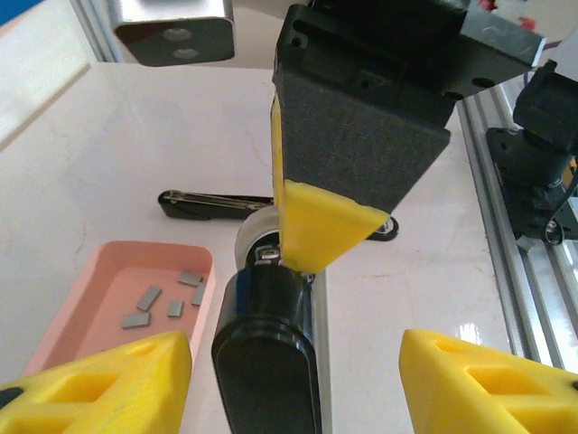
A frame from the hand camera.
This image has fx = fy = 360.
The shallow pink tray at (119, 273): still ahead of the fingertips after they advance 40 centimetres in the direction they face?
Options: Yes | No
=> No
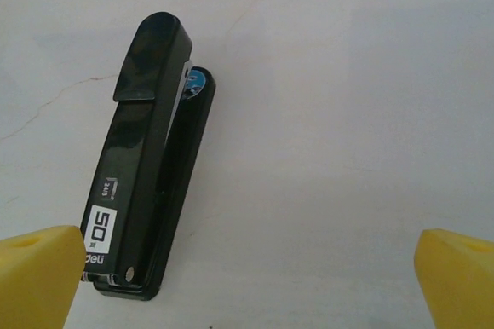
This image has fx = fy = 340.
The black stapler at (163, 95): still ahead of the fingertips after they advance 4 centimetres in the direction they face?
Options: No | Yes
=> Yes
